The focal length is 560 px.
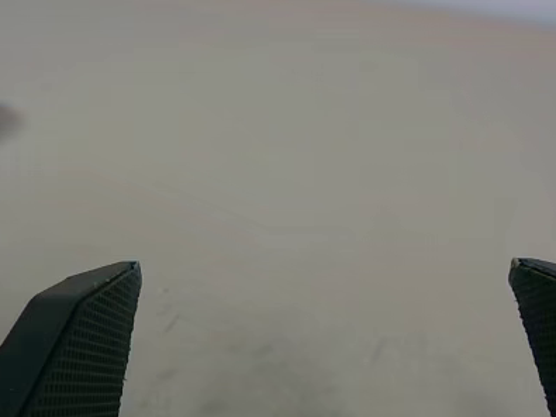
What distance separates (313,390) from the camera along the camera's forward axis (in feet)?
0.528

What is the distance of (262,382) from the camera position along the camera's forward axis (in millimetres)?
163

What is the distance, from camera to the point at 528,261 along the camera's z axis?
0.100 metres

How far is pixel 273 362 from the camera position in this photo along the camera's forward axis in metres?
0.169

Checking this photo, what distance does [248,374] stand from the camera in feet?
0.541

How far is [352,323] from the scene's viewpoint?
185 mm

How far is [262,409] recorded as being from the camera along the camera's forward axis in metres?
0.155

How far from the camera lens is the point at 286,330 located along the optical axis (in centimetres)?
18.1

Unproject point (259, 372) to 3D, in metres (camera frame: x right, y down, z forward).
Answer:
(-0.006, 0.049, 0.166)

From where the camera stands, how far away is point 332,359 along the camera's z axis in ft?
0.563

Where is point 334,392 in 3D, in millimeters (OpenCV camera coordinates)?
(16, 53, 161)

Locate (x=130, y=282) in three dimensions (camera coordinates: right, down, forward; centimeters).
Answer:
(-2.6, 1.3, 9.7)
